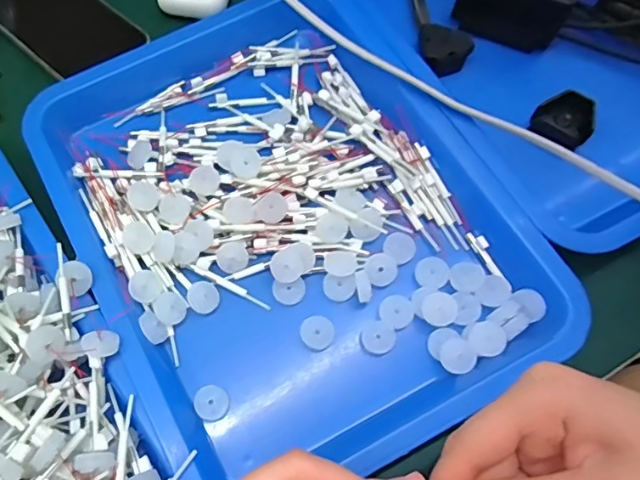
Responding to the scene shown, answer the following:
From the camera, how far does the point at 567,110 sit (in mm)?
414

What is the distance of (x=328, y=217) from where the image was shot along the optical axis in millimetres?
354

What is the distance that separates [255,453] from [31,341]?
14.4 centimetres

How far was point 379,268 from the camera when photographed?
13.68 inches

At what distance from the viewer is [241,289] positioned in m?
0.338

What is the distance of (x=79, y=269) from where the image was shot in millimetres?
295

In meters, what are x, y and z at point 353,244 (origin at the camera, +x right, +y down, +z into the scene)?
(0.020, 0.004, 0.356)

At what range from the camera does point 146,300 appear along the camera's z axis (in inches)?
12.63

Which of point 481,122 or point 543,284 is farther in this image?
point 481,122

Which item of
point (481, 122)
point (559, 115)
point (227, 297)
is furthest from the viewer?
point (559, 115)

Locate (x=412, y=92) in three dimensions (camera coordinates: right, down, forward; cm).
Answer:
(6.0, -10.1, 38.1)

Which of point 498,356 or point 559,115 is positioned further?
point 559,115

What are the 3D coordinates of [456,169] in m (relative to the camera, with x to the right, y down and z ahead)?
(0.087, -0.046, 0.368)

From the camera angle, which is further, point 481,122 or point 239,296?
point 481,122

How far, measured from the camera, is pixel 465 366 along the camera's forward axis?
1.061 feet

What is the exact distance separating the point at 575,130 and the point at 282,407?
28.9cm

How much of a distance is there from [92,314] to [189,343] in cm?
6.4

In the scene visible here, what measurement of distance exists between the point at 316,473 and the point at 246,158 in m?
0.223

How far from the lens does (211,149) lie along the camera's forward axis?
371 millimetres

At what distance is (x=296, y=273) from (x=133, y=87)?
198 millimetres

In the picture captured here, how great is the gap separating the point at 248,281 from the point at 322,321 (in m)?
0.056

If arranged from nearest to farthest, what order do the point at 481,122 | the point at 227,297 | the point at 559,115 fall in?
1. the point at 227,297
2. the point at 481,122
3. the point at 559,115

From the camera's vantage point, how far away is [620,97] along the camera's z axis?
0.458m
